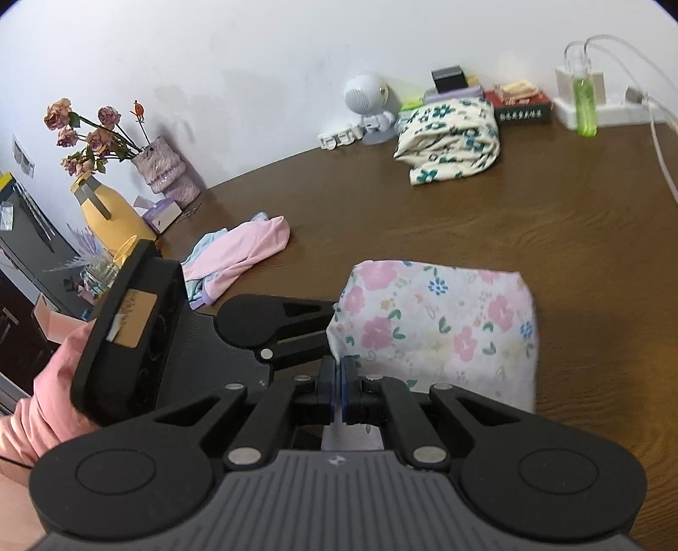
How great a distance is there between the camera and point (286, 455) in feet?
0.183

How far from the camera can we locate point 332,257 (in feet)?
1.236

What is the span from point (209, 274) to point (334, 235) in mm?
195

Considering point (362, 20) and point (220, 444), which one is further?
point (362, 20)

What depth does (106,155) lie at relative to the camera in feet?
2.261

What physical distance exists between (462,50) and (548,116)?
192mm

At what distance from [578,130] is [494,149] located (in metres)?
0.168

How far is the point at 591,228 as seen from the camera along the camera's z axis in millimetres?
231

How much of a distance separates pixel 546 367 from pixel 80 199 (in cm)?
104.7

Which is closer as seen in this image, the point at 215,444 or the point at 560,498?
the point at 560,498

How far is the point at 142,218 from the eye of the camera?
2.727 feet

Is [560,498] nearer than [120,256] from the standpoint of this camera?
Yes

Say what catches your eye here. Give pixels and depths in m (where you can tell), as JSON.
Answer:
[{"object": "yellow jug", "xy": [110, 212], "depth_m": 0.692}, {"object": "green bottle", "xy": [585, 106]}, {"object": "pink garment", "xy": [246, 250], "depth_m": 0.436}, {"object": "floral garment", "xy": [441, 326]}, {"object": "folded cloth", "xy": [449, 140], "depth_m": 0.357}]

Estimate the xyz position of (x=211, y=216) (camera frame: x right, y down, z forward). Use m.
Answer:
(-0.307, -0.170, 0.703)

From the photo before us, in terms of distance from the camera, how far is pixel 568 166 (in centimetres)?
29.5

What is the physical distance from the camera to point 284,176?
64.9 cm

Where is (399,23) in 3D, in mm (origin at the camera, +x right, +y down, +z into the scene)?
(107, -470, 408)

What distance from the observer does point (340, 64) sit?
514mm
